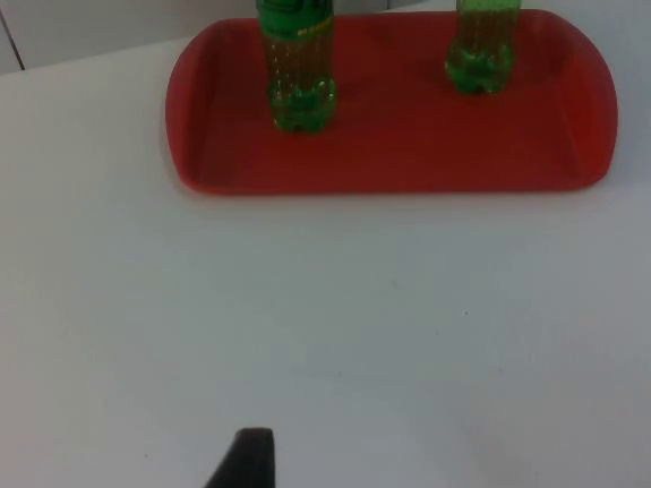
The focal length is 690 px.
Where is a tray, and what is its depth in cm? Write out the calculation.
Pixel: (402, 146)
Edge pixels: (165, 106), (616, 100)
Size in the image = √((616 - 165)² + (106 - 100)²) = 451 px
Actual size ≈ 38.1 cm
Distance from the camera = focal length · actual size / size in the image = 690 · 38.1 / 451 = 58.3 cm
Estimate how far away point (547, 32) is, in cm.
67.2
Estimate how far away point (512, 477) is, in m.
0.407
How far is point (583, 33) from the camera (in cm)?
69.5
